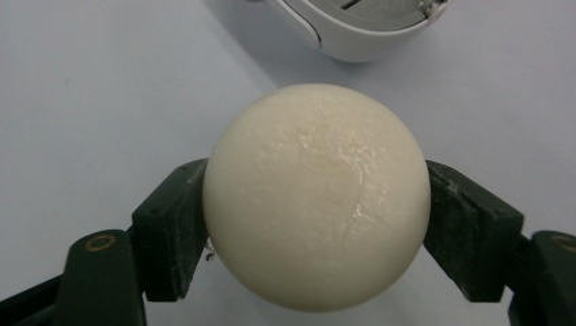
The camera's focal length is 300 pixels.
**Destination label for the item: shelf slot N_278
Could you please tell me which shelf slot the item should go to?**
Shelf slot N_278

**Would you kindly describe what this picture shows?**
A cream-coloured, ball-like object sits between two dark gripper fingers over a pale surface, with part of a white and grey object visible at the top.

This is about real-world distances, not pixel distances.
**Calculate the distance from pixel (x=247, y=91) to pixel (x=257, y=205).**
Around 10.8cm, point to point.

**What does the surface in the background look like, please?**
It is a plain, smooth, pale greyish-white surface.

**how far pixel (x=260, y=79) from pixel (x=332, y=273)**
~12.5cm

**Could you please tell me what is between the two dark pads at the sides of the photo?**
A smooth, cream-coloured round object is between the two dark pads.

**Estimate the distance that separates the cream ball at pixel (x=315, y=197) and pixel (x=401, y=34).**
They're about 9.0cm apart.

